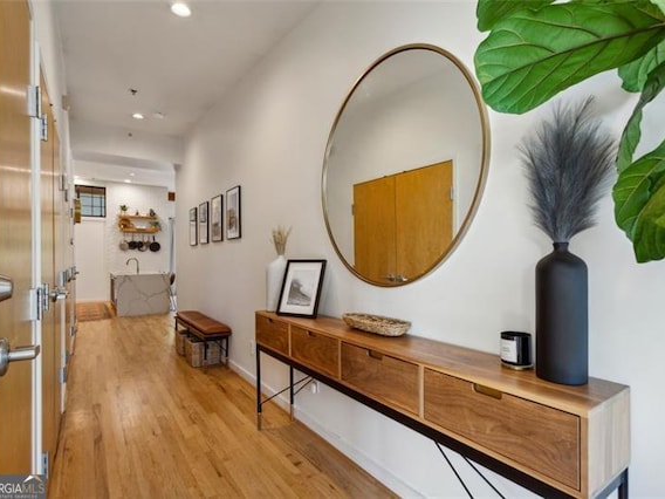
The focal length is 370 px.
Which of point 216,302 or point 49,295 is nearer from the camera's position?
point 49,295

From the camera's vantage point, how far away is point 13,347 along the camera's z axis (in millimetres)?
1088

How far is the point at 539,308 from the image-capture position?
3.69 feet

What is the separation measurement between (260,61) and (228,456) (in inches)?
125

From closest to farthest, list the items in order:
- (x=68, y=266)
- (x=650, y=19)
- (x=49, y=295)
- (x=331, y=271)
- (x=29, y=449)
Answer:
(x=650, y=19) < (x=29, y=449) < (x=49, y=295) < (x=331, y=271) < (x=68, y=266)

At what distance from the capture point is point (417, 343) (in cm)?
164

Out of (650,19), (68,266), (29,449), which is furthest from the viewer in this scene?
(68,266)

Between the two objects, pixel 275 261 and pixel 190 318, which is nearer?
pixel 275 261

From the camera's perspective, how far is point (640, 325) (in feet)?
3.57

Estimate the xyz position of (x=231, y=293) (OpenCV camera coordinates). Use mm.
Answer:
(-1099, 479, 4062)

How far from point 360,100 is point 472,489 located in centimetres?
207

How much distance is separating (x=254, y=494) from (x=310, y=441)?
0.61 m

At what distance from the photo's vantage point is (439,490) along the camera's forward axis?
5.53 feet

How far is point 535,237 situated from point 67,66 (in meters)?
4.25

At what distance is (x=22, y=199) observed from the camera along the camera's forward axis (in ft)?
4.35

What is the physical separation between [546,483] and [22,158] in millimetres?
1961

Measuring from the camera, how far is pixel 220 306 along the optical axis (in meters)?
4.37

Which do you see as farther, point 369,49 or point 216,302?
point 216,302

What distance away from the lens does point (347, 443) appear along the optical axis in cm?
229

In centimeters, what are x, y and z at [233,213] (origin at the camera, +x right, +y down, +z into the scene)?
(-104, -38, 395)

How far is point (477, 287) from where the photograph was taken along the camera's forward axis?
1.54 metres

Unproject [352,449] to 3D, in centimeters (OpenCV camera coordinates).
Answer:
(13, 122, 224)

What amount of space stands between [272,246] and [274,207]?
0.33 metres
